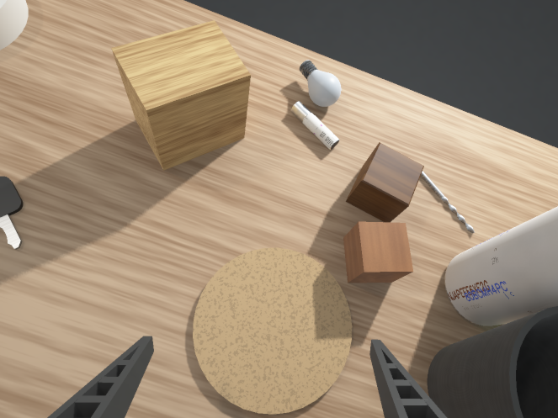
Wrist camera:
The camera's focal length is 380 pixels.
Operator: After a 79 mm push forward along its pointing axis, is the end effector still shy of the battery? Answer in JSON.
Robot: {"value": true}
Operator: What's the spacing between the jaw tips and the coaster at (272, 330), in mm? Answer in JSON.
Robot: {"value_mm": 65}
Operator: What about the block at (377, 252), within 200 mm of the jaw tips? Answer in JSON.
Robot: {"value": true}
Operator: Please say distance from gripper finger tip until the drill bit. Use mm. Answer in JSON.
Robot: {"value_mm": 192}
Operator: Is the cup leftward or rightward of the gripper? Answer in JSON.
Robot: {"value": "right"}
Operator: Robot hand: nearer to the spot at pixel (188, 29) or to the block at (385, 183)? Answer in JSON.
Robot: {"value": "block at (385, 183)"}
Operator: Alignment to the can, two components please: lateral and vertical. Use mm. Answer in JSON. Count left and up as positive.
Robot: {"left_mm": -134, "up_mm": 22}
